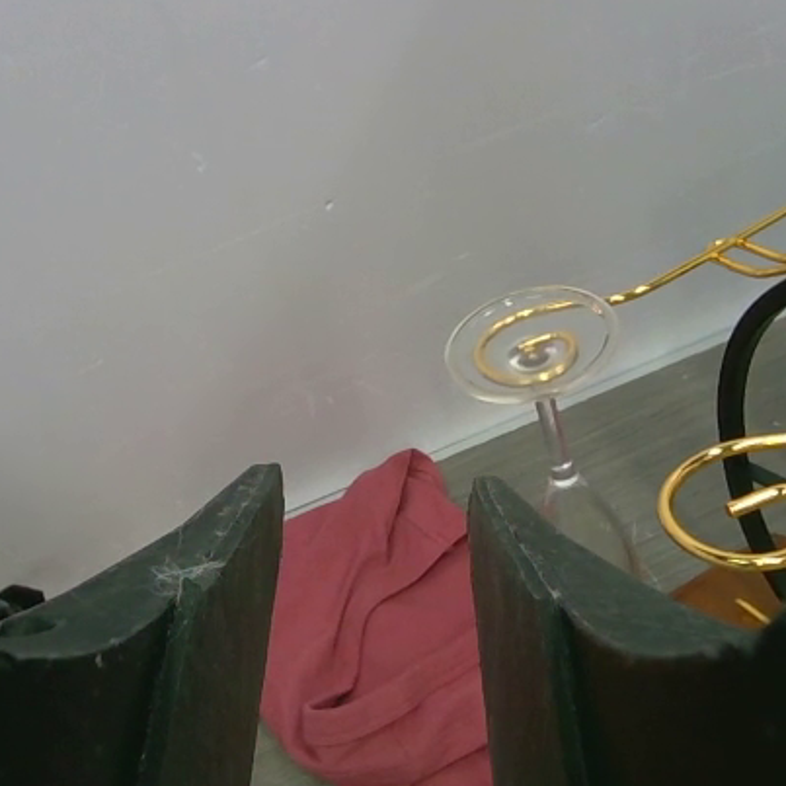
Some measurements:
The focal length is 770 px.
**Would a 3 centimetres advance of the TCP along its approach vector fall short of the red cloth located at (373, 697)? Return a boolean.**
true

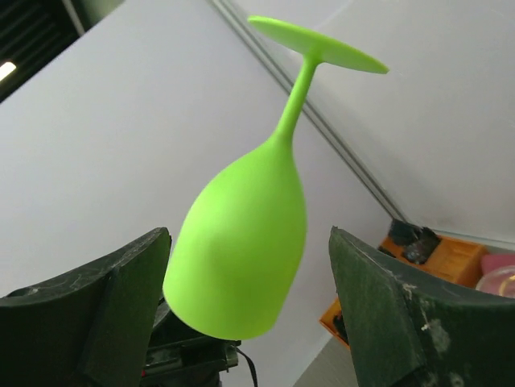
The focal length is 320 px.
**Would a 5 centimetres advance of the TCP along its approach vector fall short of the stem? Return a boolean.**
true

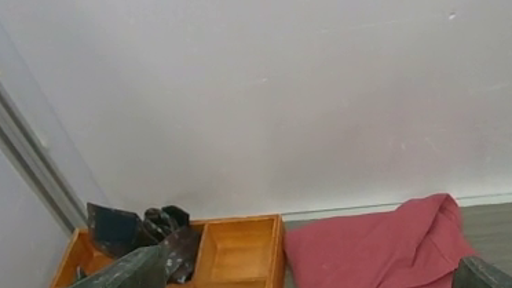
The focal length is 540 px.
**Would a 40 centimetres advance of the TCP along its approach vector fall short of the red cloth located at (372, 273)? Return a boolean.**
false

